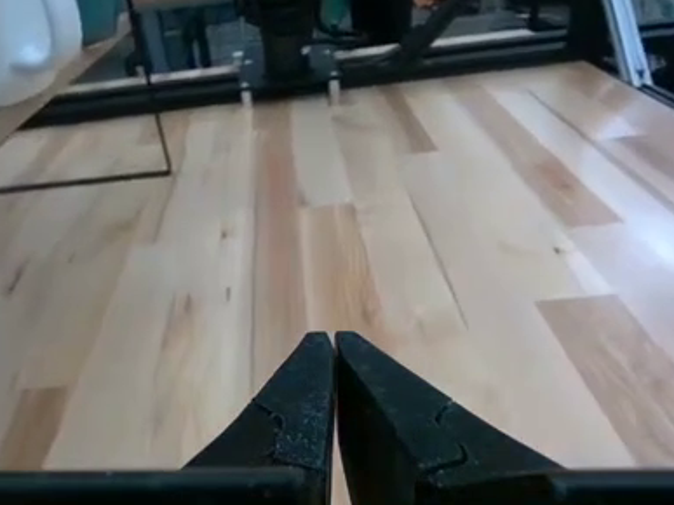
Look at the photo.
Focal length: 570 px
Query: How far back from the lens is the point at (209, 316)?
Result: about 346mm
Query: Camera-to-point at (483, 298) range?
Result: about 346mm
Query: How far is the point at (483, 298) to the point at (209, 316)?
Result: about 166mm
